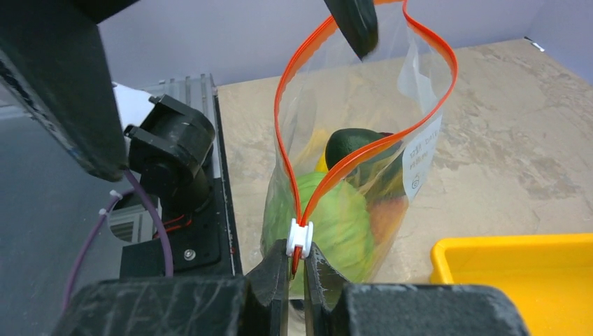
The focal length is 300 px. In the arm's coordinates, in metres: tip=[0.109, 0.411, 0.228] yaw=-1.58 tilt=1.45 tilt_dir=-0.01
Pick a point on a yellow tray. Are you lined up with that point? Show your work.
Yellow tray: at (536, 266)
Where the gripper would land, going straight down: (297, 246)
Error right in the picture: about 0.271 m
Error up in the picture: about 0.073 m (measured parallel to the ground, though from here the point appears below the landing spot)
Picture right, in the arm's axes = (cos(yaw), sin(yaw)) = (cos(-1.58), sin(-1.58)) = (-0.009, -1.000)
Picture up, in the arm's axes = (-sin(yaw), cos(yaw)) = (1.000, -0.009)
Move = error right * picture right + error up * picture up = 0.271 * (-0.009, -1.000) + 0.073 * (1.000, -0.009) = (0.071, -0.272) m
Goal = tip + move = (0.109, 0.411) + (0.071, -0.272) = (0.180, 0.139) m
Distance to move = sqrt(0.071^2 + (-0.272)^2) = 0.281 m
Lined up (within 0.02 m)? 0.281 >= 0.02, so no
